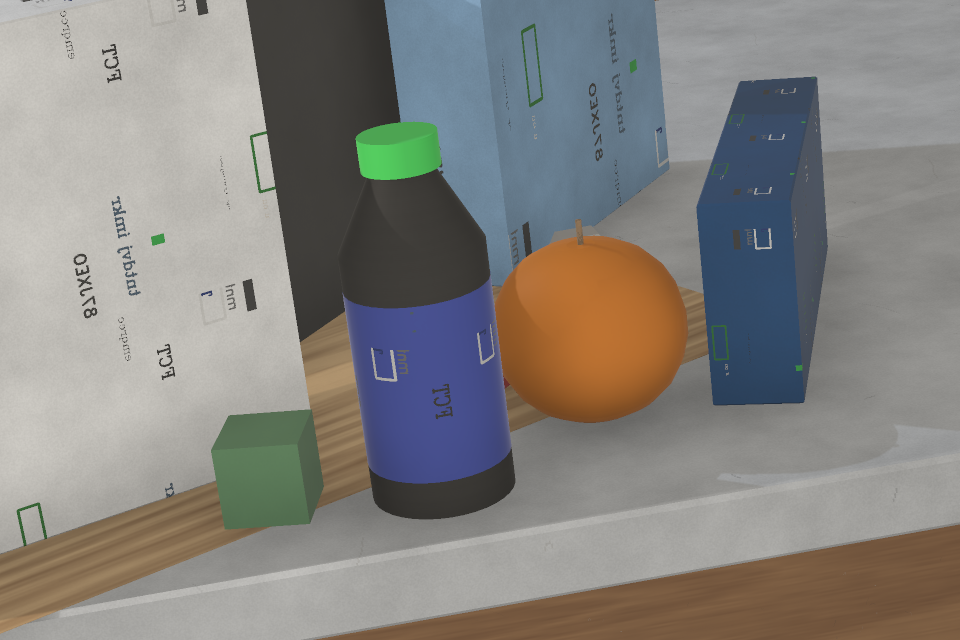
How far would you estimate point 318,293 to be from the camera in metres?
0.992

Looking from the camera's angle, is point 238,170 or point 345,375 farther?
point 345,375

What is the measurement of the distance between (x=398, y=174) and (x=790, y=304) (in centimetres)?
17.9

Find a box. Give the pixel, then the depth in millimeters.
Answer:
(764, 243), 823 millimeters

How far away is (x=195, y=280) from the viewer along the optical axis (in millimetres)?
813

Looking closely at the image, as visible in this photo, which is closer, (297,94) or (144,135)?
(144,135)

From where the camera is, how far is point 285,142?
95.9cm

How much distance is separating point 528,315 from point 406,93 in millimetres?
222

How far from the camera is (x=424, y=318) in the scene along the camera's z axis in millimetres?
755

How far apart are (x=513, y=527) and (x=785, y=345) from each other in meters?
0.145

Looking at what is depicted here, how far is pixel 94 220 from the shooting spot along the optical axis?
78.5cm

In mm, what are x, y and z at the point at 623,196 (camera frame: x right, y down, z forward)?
(77, -66, 1121)

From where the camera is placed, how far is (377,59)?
102.6cm

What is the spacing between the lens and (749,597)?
1783 millimetres

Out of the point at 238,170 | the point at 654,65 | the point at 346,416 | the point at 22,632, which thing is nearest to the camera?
the point at 22,632

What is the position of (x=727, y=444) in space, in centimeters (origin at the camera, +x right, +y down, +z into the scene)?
(9.7, 4.9, 81.6)

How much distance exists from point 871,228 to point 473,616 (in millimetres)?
795

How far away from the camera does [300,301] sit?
979 mm
